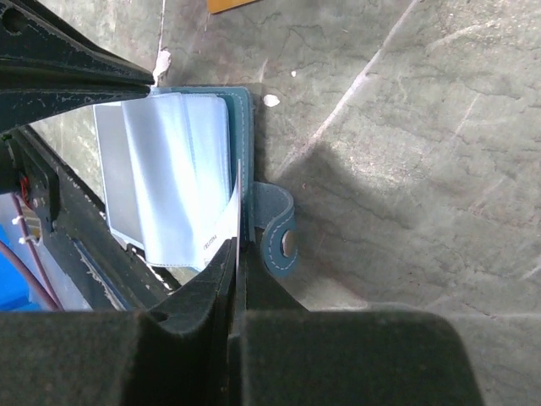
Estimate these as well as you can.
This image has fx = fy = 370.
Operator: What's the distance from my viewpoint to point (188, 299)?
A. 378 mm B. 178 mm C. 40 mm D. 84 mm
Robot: D
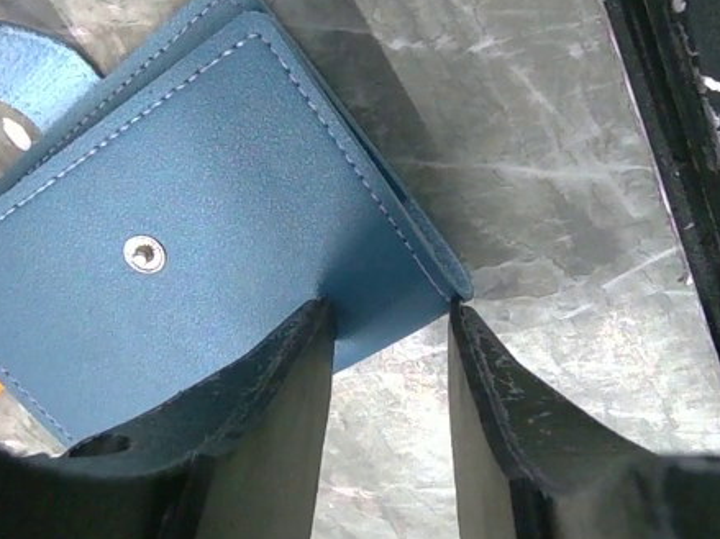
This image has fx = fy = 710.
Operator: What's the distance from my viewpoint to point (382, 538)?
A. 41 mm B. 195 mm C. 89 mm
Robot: B
